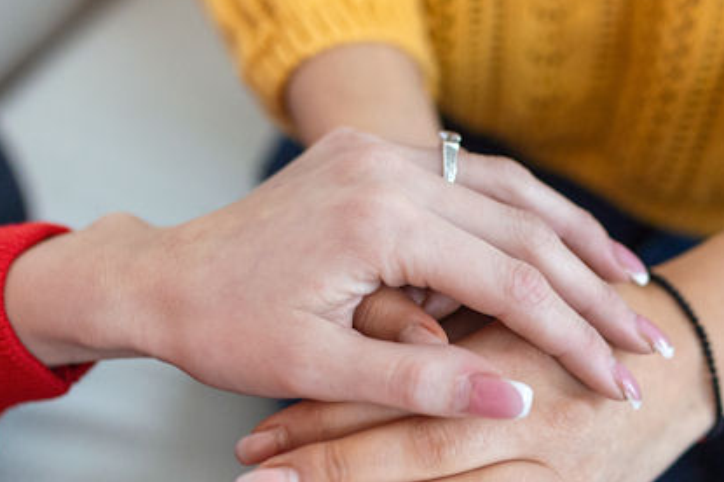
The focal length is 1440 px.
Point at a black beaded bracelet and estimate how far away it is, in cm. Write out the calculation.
Position in the image: (703, 351)
Opposite edges: (662, 275), (723, 430)
Apparent size = sqrt((723 - 662)**2 + (430 - 275)**2) = 167 px
Physical size ~ 5.4 cm
Distance from the camera = focal length * physical size / apparent size = 1440 * 5.4 / 167 = 46.6 cm
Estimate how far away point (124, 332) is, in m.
0.42
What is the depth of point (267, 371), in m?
0.41
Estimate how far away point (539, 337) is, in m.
0.42
